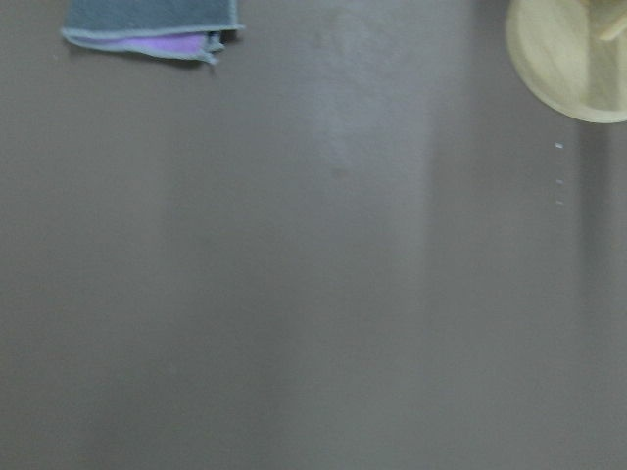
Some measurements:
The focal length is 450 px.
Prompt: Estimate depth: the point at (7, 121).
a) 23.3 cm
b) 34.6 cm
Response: b

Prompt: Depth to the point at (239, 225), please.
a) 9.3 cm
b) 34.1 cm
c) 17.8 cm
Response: b

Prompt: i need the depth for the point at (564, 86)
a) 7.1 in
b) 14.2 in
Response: b

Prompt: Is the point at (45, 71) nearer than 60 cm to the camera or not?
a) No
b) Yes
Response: b

